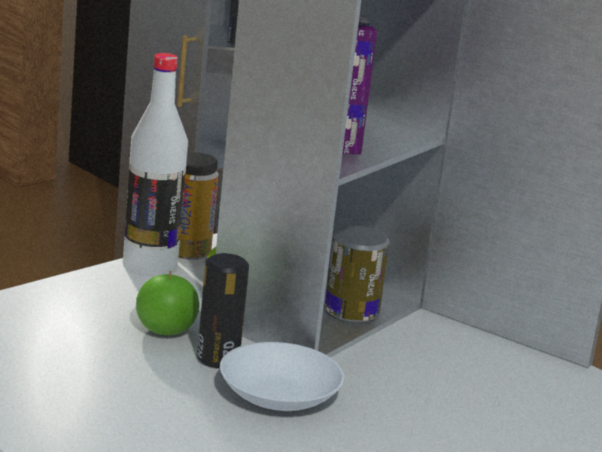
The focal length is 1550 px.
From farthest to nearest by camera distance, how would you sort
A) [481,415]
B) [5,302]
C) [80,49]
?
[80,49], [5,302], [481,415]

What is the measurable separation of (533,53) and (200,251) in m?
0.560

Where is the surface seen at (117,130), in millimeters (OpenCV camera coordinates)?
(-515, -268, 4346)

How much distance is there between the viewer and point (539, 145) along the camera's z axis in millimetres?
1943

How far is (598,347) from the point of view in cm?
377.3

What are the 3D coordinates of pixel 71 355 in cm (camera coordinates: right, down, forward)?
(-27.8, 15.8, 187.7)

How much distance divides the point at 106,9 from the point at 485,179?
2.464 m

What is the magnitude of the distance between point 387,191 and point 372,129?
0.364ft

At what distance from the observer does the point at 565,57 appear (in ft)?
6.209

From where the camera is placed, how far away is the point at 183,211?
7.041ft

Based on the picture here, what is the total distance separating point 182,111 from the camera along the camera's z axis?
351.8 cm

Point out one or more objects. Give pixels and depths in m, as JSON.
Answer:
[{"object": "can", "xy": [357, 273], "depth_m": 1.996}, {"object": "bowl", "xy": [281, 375], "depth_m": 1.877}]

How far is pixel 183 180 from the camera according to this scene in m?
2.090

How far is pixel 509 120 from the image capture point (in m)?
1.957

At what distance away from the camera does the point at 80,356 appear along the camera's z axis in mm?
1877

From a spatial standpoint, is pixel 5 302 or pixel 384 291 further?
pixel 384 291

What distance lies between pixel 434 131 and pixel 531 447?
451 millimetres

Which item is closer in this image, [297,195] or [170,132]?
[297,195]
